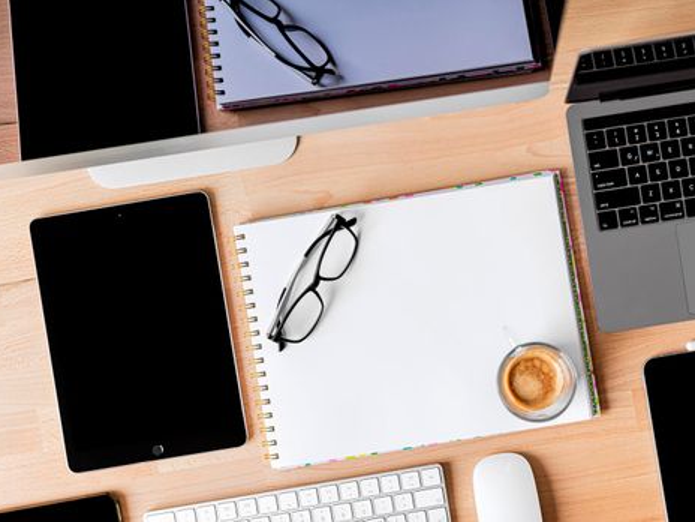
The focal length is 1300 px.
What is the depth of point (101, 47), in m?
1.202
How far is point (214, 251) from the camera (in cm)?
122.5
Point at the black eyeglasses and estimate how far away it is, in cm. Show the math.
Position in the image: (310, 278)
Edge pixels: (279, 350), (351, 218)
Span in the image = √((351 − 279)² + (350 − 218)²) = 150 px
Physical span ≈ 14.0 cm
Depth = focal length × physical span / span in the image = 1300 × 14.0 / 150 = 121.3 cm
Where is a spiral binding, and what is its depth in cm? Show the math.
Position in the image: (256, 351)
Edge pixels: (238, 234), (271, 459)
Span in the image = √((271 − 238)² + (459 − 234)²) = 227 px
Physical span ≈ 21.3 cm
Depth = focal length × physical span / span in the image = 1300 × 21.3 / 227 = 122.0 cm
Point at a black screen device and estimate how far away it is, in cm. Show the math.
Position in the image: (137, 330)
Edge pixels: (119, 207), (158, 456)
Span in the image = √((158 − 119)² + (456 − 207)²) = 252 px
Physical span ≈ 23.6 cm
Depth = focal length × physical span / span in the image = 1300 × 23.6 / 252 = 121.7 cm
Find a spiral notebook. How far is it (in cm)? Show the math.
Position in the image: (415, 318)
Edge pixels: (262, 390), (571, 249)
Span in the image = √((571 − 262)² + (390 − 249)²) = 340 px
Physical span ≈ 31.6 cm
Depth = focal length × physical span / span in the image = 1300 × 31.6 / 340 = 120.8 cm
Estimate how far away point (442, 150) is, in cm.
122.5
